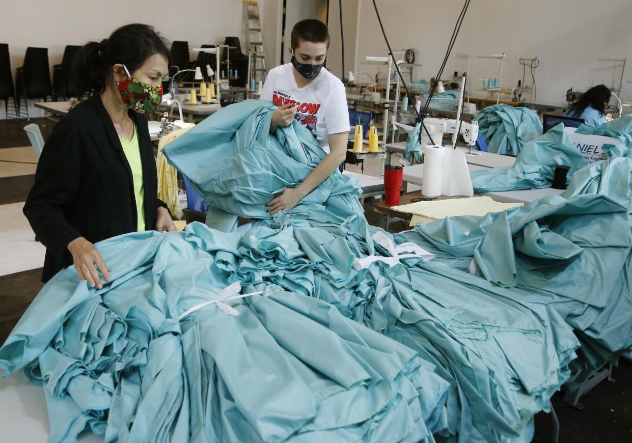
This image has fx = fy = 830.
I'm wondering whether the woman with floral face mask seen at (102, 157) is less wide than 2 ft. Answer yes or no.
yes

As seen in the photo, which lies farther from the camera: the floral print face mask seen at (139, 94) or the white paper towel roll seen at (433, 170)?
white paper towel roll

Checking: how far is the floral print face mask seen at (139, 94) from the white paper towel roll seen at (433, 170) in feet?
5

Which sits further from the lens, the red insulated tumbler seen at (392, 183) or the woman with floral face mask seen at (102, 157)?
red insulated tumbler

